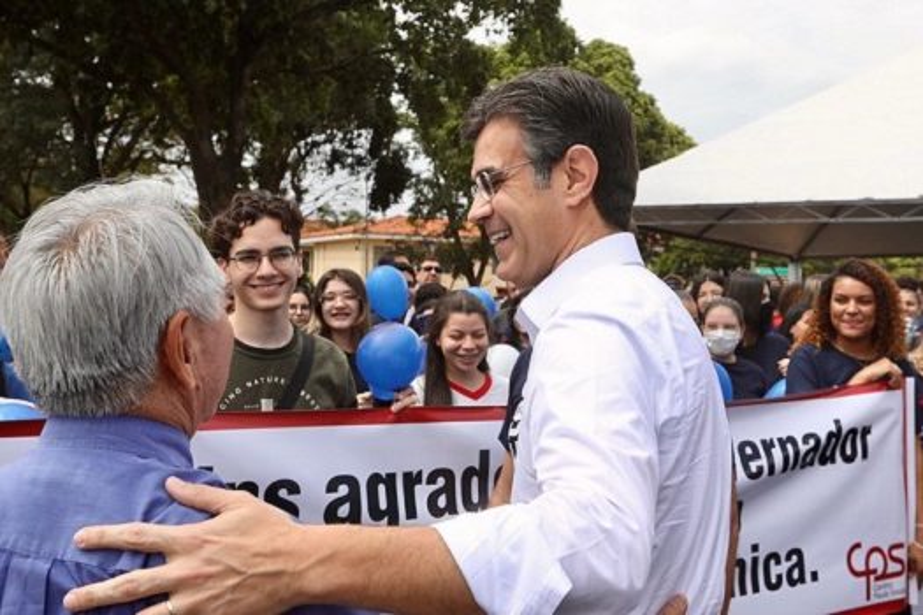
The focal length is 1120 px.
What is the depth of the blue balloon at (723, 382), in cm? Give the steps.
Opposite edges: (716, 361), (727, 402)
Physical size ~ 19.7 cm
Apparent size = sqrt((727 - 716)**2 + (402 - 361)**2) = 42 px
Distance from the camera = focal length * physical size / apparent size = 1120 * 19.7 / 42 = 525.3 cm
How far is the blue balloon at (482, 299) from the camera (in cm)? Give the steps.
Opposite edges: (468, 286), (495, 316)
Physical size ~ 27.6 cm
Apparent size = sqrt((495 - 468)**2 + (316 - 286)**2) = 40 px
Distance from the camera = focal length * physical size / apparent size = 1120 * 27.6 / 40 = 772.8 cm
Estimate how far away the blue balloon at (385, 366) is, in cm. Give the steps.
Opposite edges: (389, 322), (389, 400)
Physical size ~ 30.2 cm
Apparent size = 400 - 322 = 78 px
Distance from the camera = focal length * physical size / apparent size = 1120 * 30.2 / 78 = 433.6 cm
